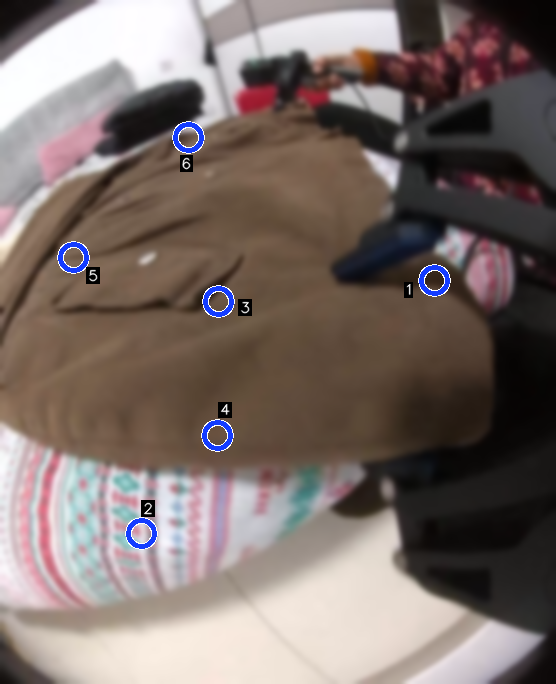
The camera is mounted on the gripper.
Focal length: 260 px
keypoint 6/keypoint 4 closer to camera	Keypoint 4
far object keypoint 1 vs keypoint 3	Keypoint 3
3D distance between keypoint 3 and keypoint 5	20.2 cm
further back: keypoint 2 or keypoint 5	Keypoint 5
